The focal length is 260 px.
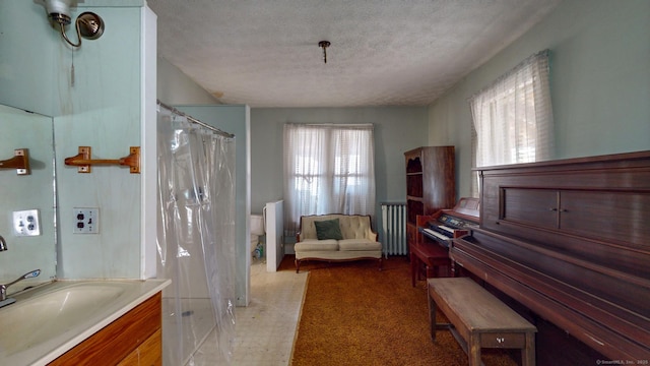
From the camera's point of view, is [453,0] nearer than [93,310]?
No

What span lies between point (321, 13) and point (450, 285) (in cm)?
217

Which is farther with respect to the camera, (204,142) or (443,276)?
(443,276)

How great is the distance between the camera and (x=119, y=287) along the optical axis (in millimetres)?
1094

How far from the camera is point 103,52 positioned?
117cm

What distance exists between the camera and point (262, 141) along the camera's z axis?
437 centimetres

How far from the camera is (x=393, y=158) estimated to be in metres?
4.34

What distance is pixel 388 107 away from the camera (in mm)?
4301

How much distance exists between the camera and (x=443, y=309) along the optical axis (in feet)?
5.76

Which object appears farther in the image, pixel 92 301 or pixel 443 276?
pixel 443 276

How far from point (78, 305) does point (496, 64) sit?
346cm

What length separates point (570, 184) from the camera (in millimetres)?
1237

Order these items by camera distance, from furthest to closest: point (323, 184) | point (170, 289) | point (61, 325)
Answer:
1. point (323, 184)
2. point (170, 289)
3. point (61, 325)

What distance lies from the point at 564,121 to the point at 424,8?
4.07ft

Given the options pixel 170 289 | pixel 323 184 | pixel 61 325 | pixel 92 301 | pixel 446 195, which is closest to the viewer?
pixel 61 325

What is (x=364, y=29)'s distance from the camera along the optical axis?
6.85ft

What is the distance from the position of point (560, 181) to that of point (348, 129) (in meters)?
3.14

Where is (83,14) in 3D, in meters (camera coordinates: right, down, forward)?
(-1.06, -0.74, 1.14)

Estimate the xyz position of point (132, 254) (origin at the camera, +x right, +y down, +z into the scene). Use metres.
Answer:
(-0.86, 0.32, 1.17)

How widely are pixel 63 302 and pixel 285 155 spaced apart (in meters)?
3.34

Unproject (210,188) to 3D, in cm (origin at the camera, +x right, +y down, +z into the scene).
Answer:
(-91, 4, 207)

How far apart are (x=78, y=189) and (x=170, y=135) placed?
576 millimetres

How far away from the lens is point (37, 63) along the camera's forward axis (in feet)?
3.70
